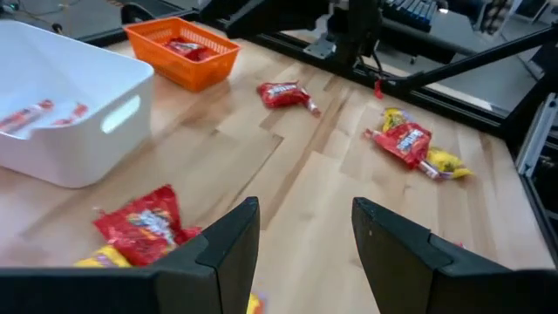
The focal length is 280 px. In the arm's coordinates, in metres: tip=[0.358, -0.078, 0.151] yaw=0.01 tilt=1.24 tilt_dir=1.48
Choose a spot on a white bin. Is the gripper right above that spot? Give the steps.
White bin: at (57, 69)
Spot straight below the gripper: below the image
Offset right in the image ~ -0.260 m
Offset up in the image ~ 0.259 m
Image right, in the arm's axes = (cos(yaw), sin(yaw)) = (cos(0.01), sin(0.01)) = (1.000, 0.010)
Image up, in the arm's axes = (-sin(yaw), cos(yaw)) = (-0.010, 1.000)
Move = offset right * image right + offset up * image up = -0.260 * (1.000, 0.010) + 0.259 * (-0.010, 1.000) = (-0.263, 0.256) m
Target = tip + move = (0.358, -0.078) + (-0.263, 0.256) = (0.095, 0.178) m
Length of the move = sqrt((-0.263)**2 + 0.256**2) = 0.367 m
Lined up (within 0.02 m)? 0.367 >= 0.02, so no
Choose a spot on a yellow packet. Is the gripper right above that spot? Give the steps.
Yellow packet: at (445, 161)
Spot straight below the gripper: below the image
Offset right in the image ~ 0.272 m
Offset up in the image ~ 0.245 m
Image right, in the arm's axes = (cos(yaw), sin(yaw)) = (cos(0.01), sin(0.01)) = (1.000, 0.010)
Image up, in the arm's axes = (-sin(yaw), cos(yaw)) = (-0.010, 1.000)
Move = offset right * image right + offset up * image up = 0.272 * (1.000, 0.010) + 0.245 * (-0.010, 1.000) = (0.270, 0.248) m
Target = tip + move = (0.358, -0.078) + (0.270, 0.248) = (0.628, 0.170) m
Length of the move = sqrt(0.270**2 + 0.248**2) = 0.367 m
Lined up (within 0.02 m)? 0.367 >= 0.02, so no
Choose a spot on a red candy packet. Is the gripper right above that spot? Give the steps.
Red candy packet: at (282, 95)
Spot straight below the gripper: below the image
Offset right in the image ~ 0.025 m
Offset up in the image ~ 0.350 m
Image right, in the arm's axes = (cos(yaw), sin(yaw)) = (cos(0.01), sin(0.01)) = (1.000, 0.010)
Image up, in the arm's axes = (-sin(yaw), cos(yaw)) = (-0.010, 1.000)
Move = offset right * image right + offset up * image up = 0.025 * (1.000, 0.010) + 0.350 * (-0.010, 1.000) = (0.022, 0.350) m
Target = tip + move = (0.358, -0.078) + (0.022, 0.350) = (0.380, 0.272) m
Length of the move = sqrt(0.022**2 + 0.350**2) = 0.351 m
Lined up (within 0.02 m)? 0.351 >= 0.02, so no
